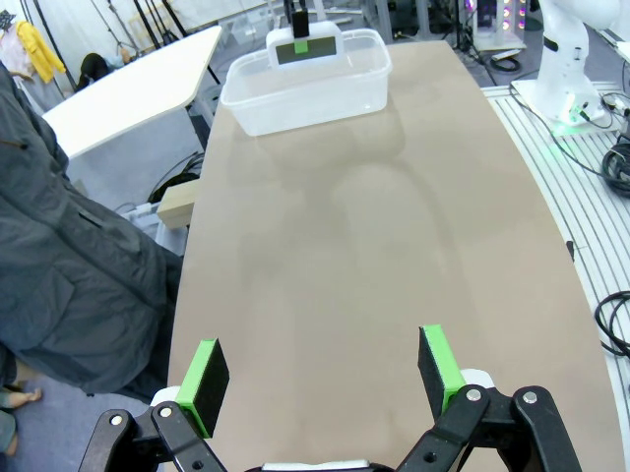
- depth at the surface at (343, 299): 477 millimeters
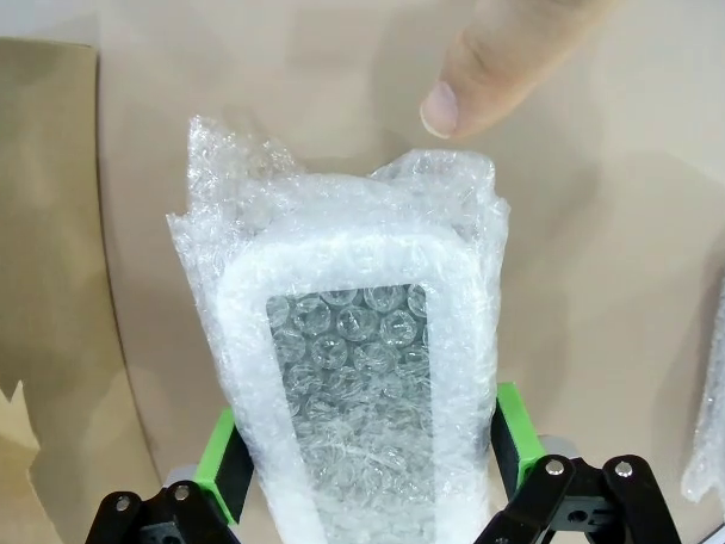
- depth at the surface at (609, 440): 188 millimeters
